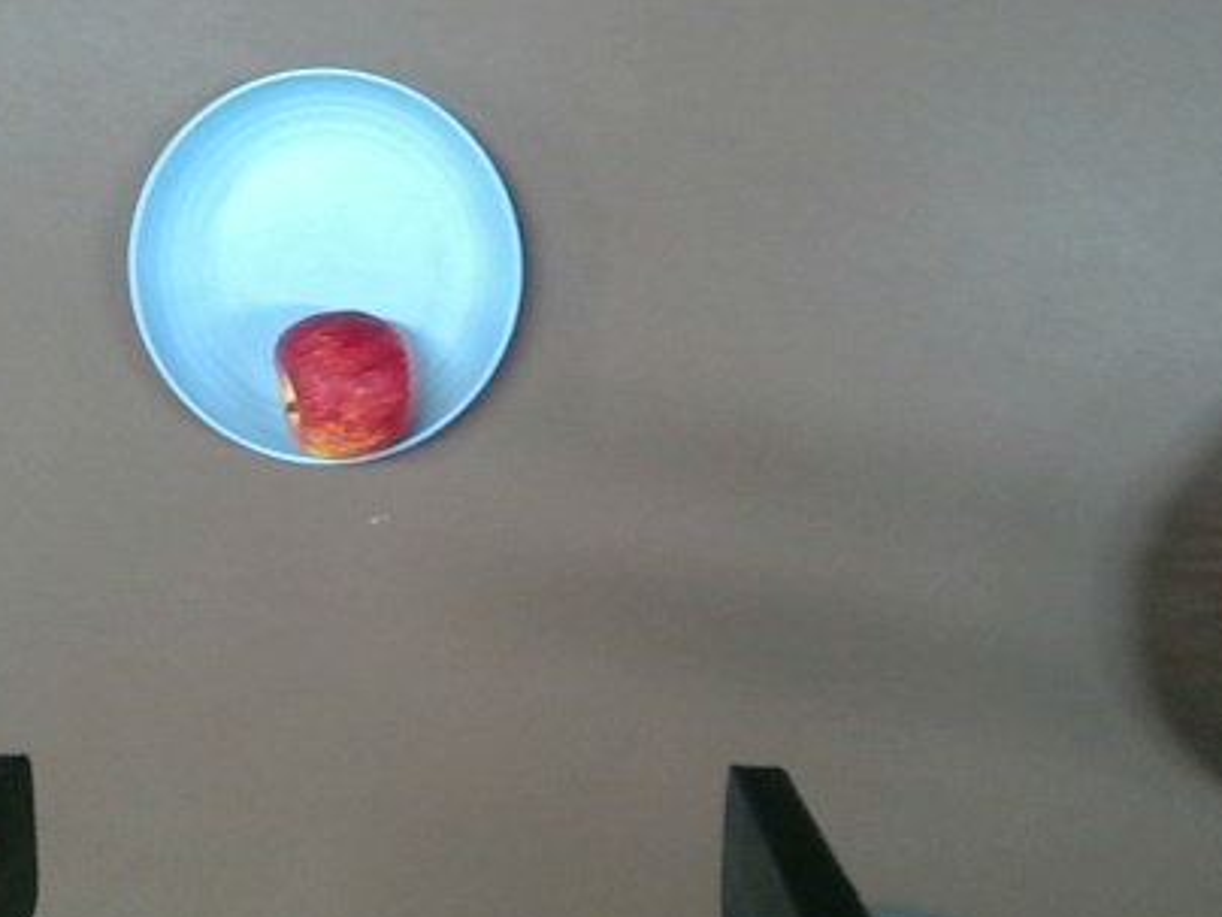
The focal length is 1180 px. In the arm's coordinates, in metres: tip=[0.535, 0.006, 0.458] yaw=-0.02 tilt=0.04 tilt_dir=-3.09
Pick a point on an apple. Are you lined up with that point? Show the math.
Apple: pixel (346, 382)
Where the gripper would land: (471, 428)
Offset right in the picture ≈ -0.057 m
Offset up in the picture ≈ 0.032 m
Picture right, in the arm's axes = (cos(yaw), sin(yaw)) = (cos(-0.02), sin(-0.02)) = (1.000, -0.020)
Picture up, in the arm's axes = (-sin(yaw), cos(yaw)) = (0.020, 1.000)
Move = offset right * picture right + offset up * picture up = -0.057 * (1.000, -0.020) + 0.032 * (0.020, 1.000) = (-0.056, 0.033) m
New position = tip + move = (0.535, 0.006) + (-0.056, 0.033) = (0.479, 0.039) m
Distance to move = sqrt((-0.056)^2 + 0.033^2) = 0.065 m
Lined up (within 0.02 m)? 0.065 >= 0.02, so no
